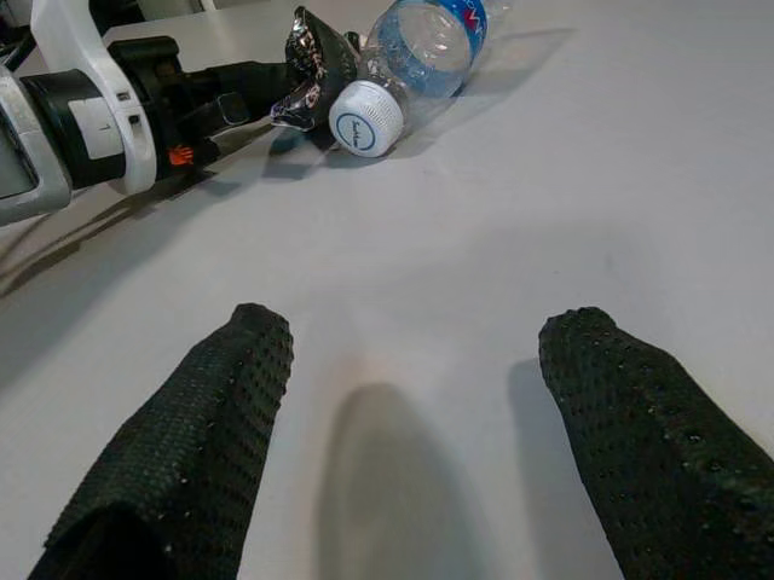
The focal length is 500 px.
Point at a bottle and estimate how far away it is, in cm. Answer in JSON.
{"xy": [423, 45], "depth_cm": 23.0}
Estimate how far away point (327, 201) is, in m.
0.22
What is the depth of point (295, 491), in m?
0.12
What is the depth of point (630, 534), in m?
0.07
